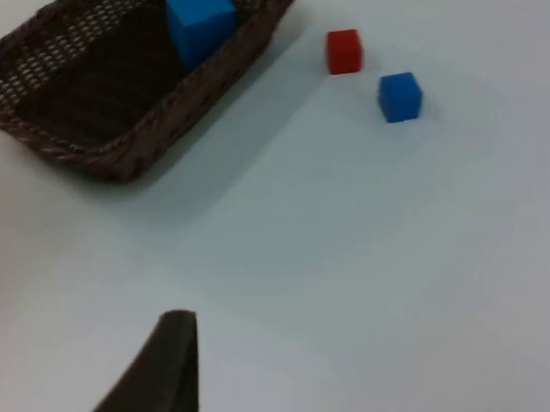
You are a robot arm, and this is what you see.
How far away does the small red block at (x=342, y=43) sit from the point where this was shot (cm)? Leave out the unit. 57.3
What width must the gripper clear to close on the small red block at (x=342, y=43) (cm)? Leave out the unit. 3.2
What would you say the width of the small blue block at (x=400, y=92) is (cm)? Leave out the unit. 3.8
